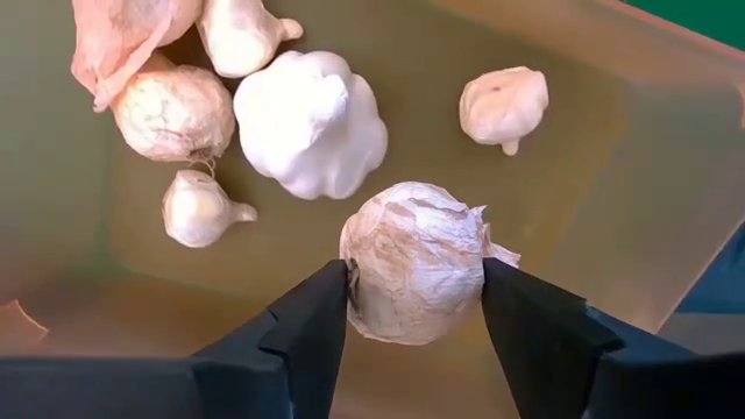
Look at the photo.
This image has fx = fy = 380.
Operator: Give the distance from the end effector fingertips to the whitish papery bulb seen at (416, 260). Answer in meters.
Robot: about 0.015 m
